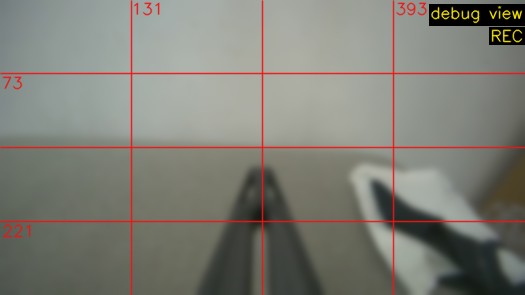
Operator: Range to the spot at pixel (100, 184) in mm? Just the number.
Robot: 304
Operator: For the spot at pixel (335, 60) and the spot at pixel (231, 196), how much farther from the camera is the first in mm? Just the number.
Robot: 213
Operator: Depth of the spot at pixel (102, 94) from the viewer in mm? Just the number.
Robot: 577
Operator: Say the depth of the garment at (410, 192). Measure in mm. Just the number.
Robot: 298
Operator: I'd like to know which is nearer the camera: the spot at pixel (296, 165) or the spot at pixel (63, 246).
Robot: spot at pixel (63, 246)
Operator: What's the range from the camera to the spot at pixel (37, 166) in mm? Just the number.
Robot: 342
